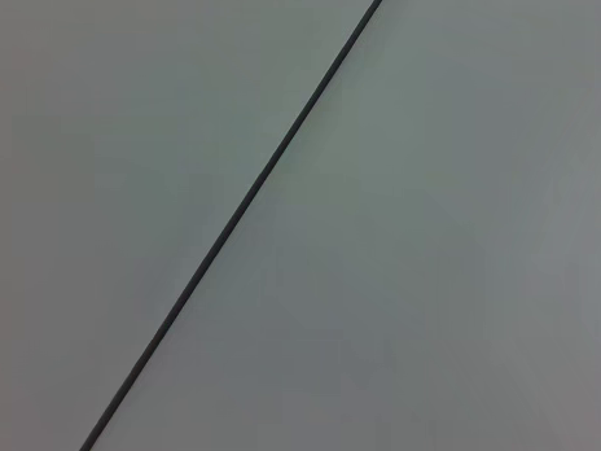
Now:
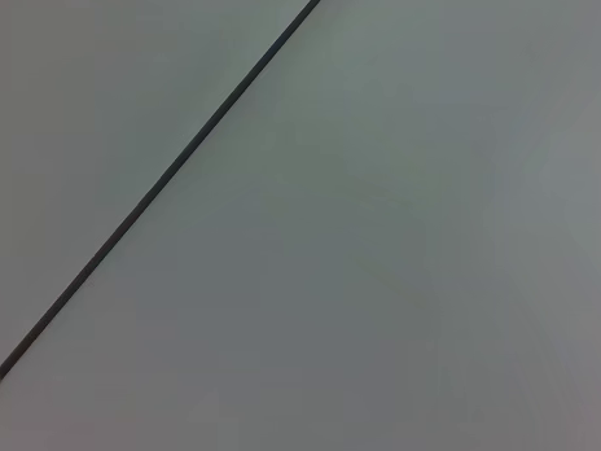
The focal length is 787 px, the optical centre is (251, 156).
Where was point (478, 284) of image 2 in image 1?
[485, 405]
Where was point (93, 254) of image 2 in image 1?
[96, 423]
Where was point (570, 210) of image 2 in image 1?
[564, 316]
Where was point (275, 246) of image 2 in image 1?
[277, 391]
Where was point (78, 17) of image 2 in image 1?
[61, 187]
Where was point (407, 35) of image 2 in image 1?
[381, 160]
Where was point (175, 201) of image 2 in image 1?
[173, 356]
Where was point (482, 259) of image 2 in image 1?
[485, 378]
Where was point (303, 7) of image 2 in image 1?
[277, 145]
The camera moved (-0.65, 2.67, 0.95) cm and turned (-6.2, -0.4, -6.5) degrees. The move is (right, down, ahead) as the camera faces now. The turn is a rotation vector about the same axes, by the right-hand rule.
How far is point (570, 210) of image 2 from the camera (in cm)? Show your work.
Same point in image 1: (564, 316)
Lens distortion: small
Without the rotation = (564, 316) rotated by (6.2, 0.4, 6.5) degrees = (550, 263)
Disparity in y = 263 - 210 = 53 px
Pixels from centre = 263 - 156 = 107 px
Depth = (focal length * move down - pixels from centre * move ahead) / disparity = (787 * 2.67 - 107 * 0.95) / 53 = (2101.29 - 101.65) / 53 = 1999.64 / 53 = 37.7 cm
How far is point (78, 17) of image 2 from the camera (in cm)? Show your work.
Same point in image 1: (61, 187)
Lens distortion: small
Without the rotation = (61, 187) rotated by (6.2, 0.4, 6.5) degrees = (69, 80)
Disparity in y = 80 - 17 = 63 px
Pixels from centre = 80 - 156 = -76 px
Depth = (focal length * move down - pixels from centre * move ahead) / disparity = (787 * 2.67 - (-76) * 0.95) / 63 = (2101.29 - (-72.2)) / 63 = 2173.49 / 63 = 34.5 cm
